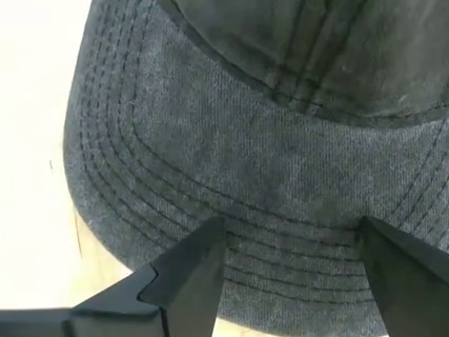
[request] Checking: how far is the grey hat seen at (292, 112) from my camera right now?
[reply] 3.8 inches
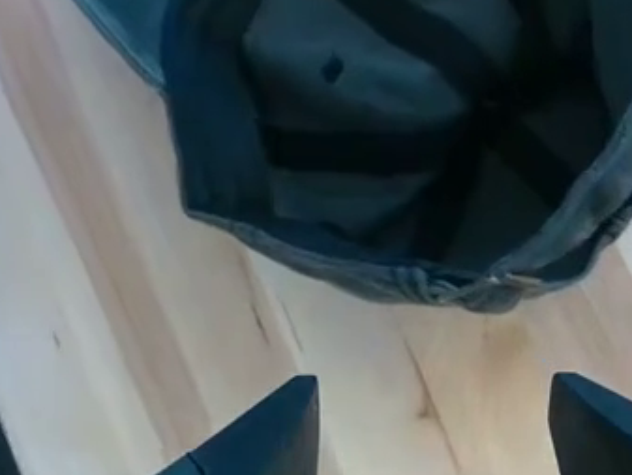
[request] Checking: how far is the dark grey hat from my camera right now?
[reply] 9.2 inches
